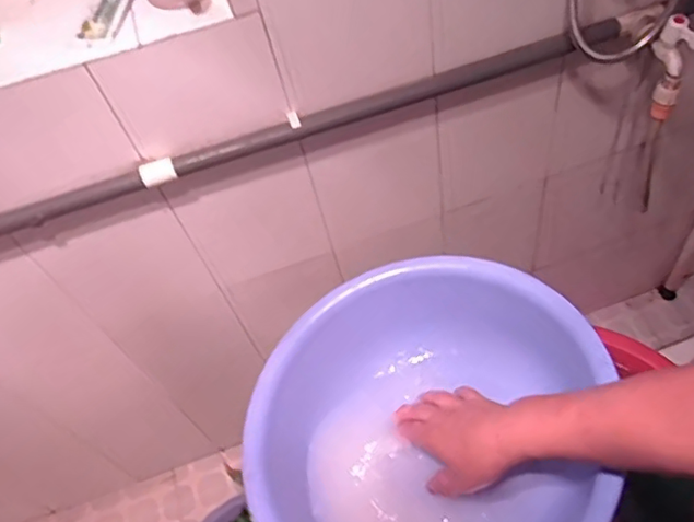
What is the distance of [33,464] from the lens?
1.38 meters

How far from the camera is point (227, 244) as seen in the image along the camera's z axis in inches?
39.76

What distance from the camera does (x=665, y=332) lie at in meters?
1.54

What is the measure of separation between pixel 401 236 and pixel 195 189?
38.0 centimetres

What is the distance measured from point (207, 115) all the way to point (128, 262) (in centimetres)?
29.8

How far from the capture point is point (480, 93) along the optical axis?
89.3 centimetres

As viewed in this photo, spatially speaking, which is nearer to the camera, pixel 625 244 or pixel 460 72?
pixel 460 72

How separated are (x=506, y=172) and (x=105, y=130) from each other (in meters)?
0.63

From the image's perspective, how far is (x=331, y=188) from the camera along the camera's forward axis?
3.218 ft

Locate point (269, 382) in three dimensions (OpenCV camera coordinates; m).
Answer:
(-0.077, 0.123, 0.650)

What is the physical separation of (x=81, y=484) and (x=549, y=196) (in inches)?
48.36

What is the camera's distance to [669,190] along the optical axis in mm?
1284

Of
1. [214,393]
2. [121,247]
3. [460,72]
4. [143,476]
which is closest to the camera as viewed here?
[460,72]

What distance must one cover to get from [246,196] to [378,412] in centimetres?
40.6

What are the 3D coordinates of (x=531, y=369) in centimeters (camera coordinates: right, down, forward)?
(19.5, 11.4, 65.8)

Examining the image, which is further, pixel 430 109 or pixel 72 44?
pixel 430 109

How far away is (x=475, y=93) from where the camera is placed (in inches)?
35.13

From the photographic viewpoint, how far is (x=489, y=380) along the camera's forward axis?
0.70 m

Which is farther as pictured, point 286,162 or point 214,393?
point 214,393

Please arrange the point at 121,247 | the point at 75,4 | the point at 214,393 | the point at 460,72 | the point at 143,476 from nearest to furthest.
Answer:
1. the point at 75,4
2. the point at 460,72
3. the point at 121,247
4. the point at 214,393
5. the point at 143,476

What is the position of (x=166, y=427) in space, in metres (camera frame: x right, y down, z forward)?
(-0.393, 0.365, 1.424)

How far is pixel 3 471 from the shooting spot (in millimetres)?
1334

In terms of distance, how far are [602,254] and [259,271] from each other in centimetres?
75.1
